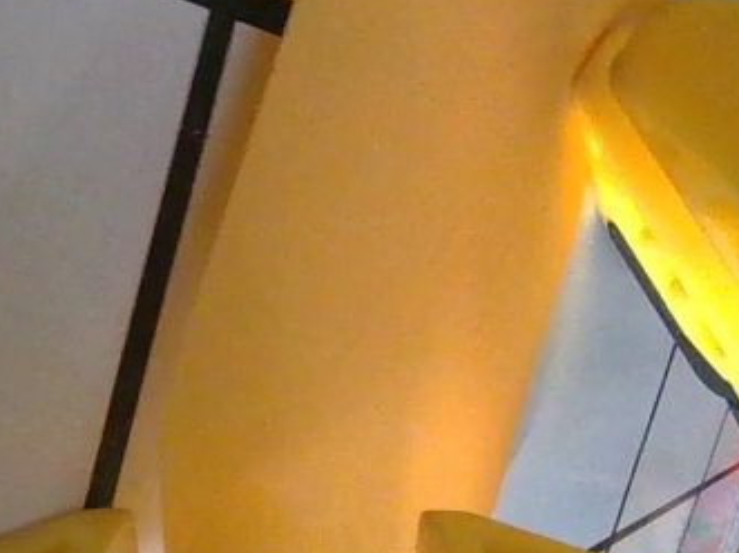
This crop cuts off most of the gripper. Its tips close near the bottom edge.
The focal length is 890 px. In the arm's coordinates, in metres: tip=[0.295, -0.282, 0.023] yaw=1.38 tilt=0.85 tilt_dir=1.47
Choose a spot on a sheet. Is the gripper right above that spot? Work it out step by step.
Sheet: pixel (443, 134)
Where the gripper would land: (200, 504)
Error right in the image ≈ 0.044 m
Error up in the image ≈ 0.034 m
Image right, in the arm's axes = (cos(yaw), sin(yaw)) = (cos(1.38), sin(1.38)) = (0.190, 0.982)
Image up, in the arm's axes = (-sin(yaw), cos(yaw)) = (-0.982, 0.190)
Move = error right × image right + error up × image up = 0.044 × (0.190, 0.982) + 0.034 × (-0.982, 0.190) = (-0.025, 0.050) m
Goal = tip + move = (0.295, -0.282) + (-0.025, 0.050) = (0.270, -0.232) m
Length of the move = √((-0.025)² + 0.050²) = 0.056 m
Lined up (within 0.02 m)? 0.056 ≥ 0.02, so no
